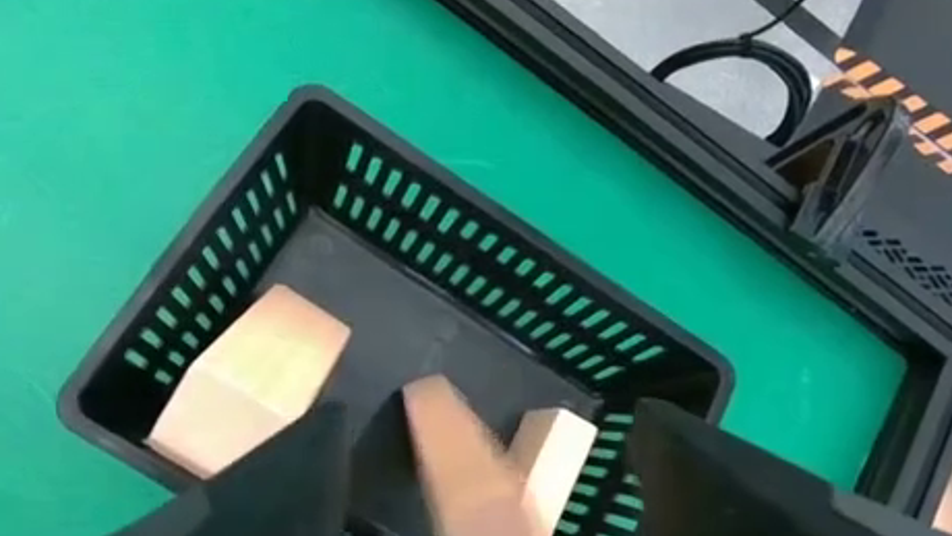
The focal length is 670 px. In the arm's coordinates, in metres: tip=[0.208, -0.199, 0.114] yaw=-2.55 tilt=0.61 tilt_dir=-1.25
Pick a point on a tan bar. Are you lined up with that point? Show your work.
Tan bar: pixel (481, 526)
Where the gripper would land, going straight down: (388, 446)
Offset right in the picture ≈ 0.021 m
Offset up in the picture ≈ -0.023 m
Picture right, in the arm's axes = (cos(yaw), sin(yaw)) = (cos(-2.55), sin(-2.55)) = (-0.830, -0.558)
Picture up, in the arm's axes = (-sin(yaw), cos(yaw)) = (0.558, -0.830)
Move = offset right × picture right + offset up × picture up = 0.021 × (-0.830, -0.558) + (-0.023) × (0.558, -0.830) = (-0.030, 0.007) m
Target = tip + move = (0.208, -0.199) + (-0.030, 0.007) = (0.178, -0.192) m
Distance to move = √((-0.030)² + 0.007²) = 0.031 m
Lined up (within 0.02 m)? 0.031 ≥ 0.02, so no
